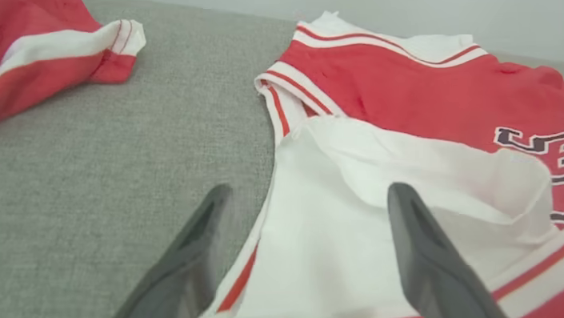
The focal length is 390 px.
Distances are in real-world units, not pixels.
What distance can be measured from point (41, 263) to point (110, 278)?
0.025 meters

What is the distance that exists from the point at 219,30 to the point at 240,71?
0.215 feet

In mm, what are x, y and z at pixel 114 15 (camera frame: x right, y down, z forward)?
(-120, -103, 287)

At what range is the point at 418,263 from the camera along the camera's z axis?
0.080 m

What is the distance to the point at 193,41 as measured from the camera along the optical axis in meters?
0.269

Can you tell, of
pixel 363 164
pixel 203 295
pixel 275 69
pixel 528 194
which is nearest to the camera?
pixel 203 295

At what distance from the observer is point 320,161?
6.72 inches

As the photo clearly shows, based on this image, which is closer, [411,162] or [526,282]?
[526,282]

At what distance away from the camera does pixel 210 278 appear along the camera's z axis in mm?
88

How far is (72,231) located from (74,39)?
0.344 ft

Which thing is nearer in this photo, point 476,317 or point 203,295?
point 476,317

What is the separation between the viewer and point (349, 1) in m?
0.492

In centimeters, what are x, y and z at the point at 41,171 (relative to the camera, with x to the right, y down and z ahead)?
(-9.9, 0.5, 16.6)

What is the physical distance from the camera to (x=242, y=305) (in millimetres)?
133

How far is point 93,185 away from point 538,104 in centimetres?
27.7

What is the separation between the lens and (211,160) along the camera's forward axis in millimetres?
184

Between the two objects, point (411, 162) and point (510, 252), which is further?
point (411, 162)

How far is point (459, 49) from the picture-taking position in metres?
0.305

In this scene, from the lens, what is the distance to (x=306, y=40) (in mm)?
265

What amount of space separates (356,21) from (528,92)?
28.9 centimetres

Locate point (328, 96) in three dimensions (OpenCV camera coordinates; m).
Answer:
(0.026, -0.035, 0.220)

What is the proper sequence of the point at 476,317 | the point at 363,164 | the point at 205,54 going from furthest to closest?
the point at 205,54 > the point at 363,164 > the point at 476,317

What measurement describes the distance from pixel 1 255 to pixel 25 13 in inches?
6.04
